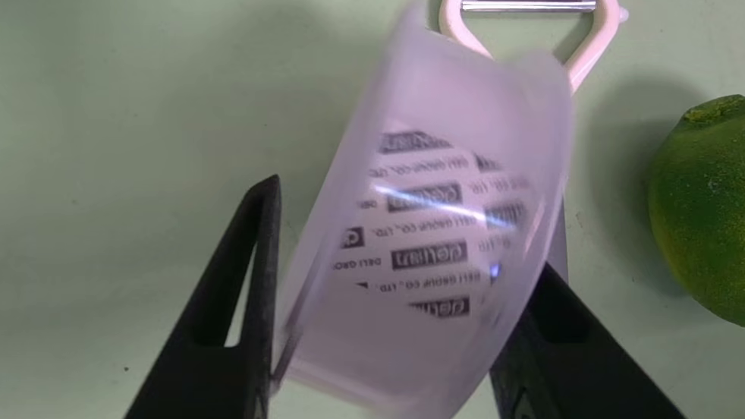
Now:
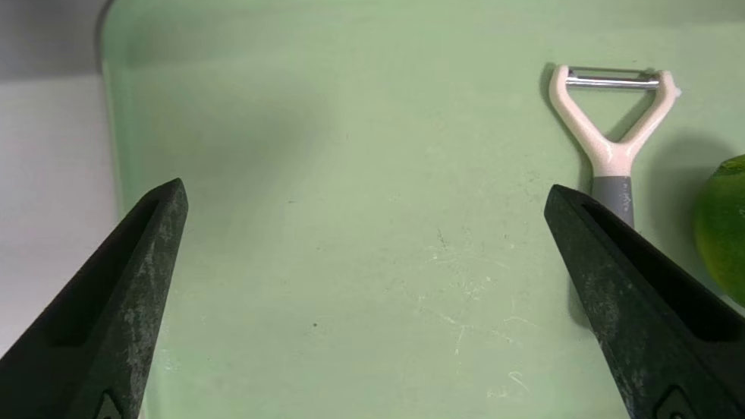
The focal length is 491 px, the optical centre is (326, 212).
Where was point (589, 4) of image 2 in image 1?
out of view
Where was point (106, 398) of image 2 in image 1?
on the gripper
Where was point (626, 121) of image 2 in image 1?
[552, 58]
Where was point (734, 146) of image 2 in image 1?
[703, 87]
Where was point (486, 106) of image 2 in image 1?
[350, 47]
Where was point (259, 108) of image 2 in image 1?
[13, 67]
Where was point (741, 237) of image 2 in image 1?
[710, 223]
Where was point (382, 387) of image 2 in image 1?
out of view
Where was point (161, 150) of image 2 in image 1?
out of view
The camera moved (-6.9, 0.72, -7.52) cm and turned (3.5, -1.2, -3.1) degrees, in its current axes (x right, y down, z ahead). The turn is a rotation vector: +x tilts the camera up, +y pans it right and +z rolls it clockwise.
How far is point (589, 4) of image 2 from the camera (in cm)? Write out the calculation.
In image 1: out of view, so can't triangulate
Depth ~ 26.0 cm
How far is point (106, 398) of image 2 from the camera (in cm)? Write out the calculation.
In image 1: it moves with the camera, so can't triangulate
Depth ~ 7.7 cm
